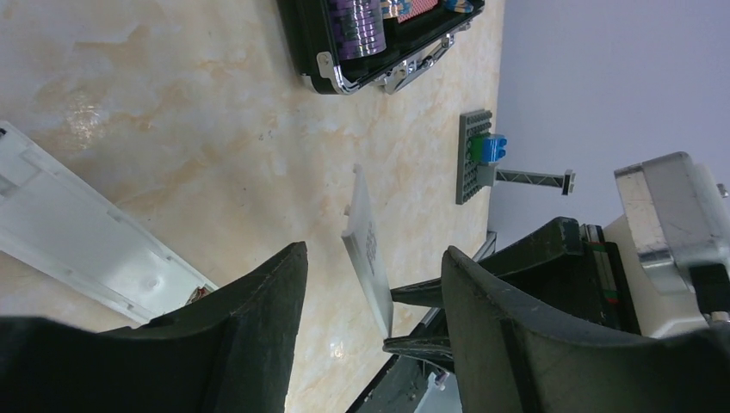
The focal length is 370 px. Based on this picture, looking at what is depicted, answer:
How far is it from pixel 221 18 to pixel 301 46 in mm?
45

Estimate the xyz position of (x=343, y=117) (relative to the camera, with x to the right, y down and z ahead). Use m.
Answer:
(-0.021, -0.067, 0.281)

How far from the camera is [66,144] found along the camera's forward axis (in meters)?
0.14

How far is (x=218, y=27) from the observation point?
0.593 ft

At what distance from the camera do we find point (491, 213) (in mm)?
816

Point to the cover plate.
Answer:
[366, 249]

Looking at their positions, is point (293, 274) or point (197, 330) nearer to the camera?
point (197, 330)

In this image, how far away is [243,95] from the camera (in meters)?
0.20

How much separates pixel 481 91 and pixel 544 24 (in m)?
0.22

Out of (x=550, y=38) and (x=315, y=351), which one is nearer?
(x=315, y=351)

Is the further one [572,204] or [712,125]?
[572,204]

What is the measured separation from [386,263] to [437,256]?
0.15 meters

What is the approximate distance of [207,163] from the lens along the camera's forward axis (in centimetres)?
18.7

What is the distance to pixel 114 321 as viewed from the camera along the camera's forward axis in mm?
159

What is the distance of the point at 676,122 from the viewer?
23.94 inches

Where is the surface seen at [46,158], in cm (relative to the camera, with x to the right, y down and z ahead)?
(-10.0, -1.5, 11.3)

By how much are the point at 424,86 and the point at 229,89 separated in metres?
0.26

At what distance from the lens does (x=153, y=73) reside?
0.518ft

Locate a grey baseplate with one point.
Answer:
[473,168]
